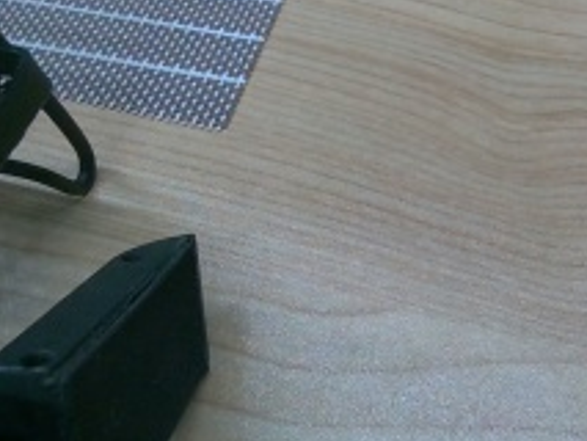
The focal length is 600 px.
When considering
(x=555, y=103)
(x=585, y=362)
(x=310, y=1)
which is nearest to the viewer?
(x=585, y=362)

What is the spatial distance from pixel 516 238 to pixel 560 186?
15mm

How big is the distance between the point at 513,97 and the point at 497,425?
68 mm

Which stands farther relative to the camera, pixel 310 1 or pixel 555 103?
pixel 310 1

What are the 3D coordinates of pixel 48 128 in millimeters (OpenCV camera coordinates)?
(-50, -19, 136)

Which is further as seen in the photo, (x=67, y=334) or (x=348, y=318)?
(x=348, y=318)

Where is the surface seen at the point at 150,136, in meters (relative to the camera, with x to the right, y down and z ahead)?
(-0.029, -0.017, 0.131)

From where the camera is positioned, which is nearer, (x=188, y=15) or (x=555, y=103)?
(x=555, y=103)

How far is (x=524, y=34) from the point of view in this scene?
0.129 metres

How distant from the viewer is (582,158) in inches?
4.40

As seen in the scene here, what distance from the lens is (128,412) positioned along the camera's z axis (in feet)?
0.232

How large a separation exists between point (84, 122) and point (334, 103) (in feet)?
0.173

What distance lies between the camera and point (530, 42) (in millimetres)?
128

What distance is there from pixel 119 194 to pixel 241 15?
0.052 m

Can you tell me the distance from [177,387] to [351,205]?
49 millimetres

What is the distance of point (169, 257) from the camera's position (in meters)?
0.083

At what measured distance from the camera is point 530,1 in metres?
0.134

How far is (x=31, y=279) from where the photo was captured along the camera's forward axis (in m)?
0.118

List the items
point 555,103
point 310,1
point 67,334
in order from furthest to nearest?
point 310,1 > point 555,103 > point 67,334

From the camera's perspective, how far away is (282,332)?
4.15 inches

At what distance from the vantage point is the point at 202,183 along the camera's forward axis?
4.84 inches

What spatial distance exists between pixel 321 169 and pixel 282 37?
0.037 m

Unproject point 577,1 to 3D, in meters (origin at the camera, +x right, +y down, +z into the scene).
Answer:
(0.066, -0.052, 0.132)
